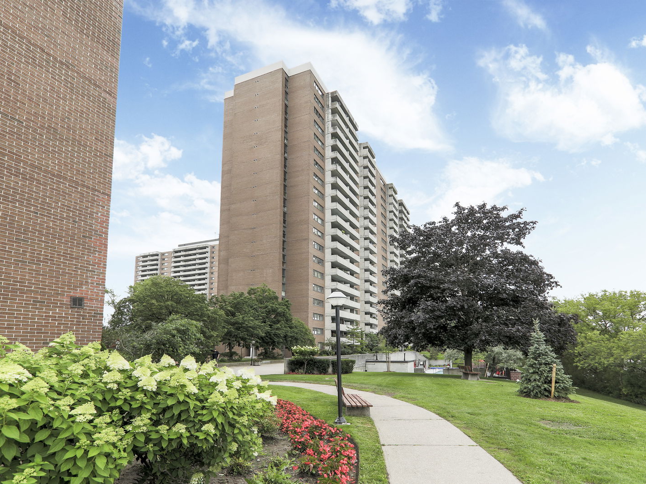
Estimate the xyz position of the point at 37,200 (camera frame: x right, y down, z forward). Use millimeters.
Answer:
(-6078, -878, 9108)

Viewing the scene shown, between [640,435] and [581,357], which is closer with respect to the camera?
[640,435]

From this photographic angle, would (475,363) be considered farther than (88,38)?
Yes

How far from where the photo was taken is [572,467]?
680 cm

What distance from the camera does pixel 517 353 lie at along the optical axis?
43249mm

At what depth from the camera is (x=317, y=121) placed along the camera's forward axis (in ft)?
230

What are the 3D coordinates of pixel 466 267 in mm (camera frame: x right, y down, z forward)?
(9047, 1580, 25802)

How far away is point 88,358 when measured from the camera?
4.67 m

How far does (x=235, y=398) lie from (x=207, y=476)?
85 cm

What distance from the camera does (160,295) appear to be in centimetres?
3238

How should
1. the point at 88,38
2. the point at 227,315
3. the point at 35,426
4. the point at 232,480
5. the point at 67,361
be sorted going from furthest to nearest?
the point at 227,315, the point at 88,38, the point at 232,480, the point at 67,361, the point at 35,426

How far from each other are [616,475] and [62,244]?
11.5 metres

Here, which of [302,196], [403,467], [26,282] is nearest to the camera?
[403,467]

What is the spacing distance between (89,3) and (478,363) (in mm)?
68280

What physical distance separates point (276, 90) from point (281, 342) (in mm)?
41538

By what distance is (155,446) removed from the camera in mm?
4198

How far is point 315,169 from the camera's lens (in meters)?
67.5

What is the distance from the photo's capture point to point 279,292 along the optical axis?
195ft

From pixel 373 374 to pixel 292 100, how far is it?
5411 cm

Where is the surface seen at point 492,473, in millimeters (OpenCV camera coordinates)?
(2643, 3611, 6373)

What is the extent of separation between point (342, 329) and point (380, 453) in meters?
64.0

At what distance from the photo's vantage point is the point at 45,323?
8941mm
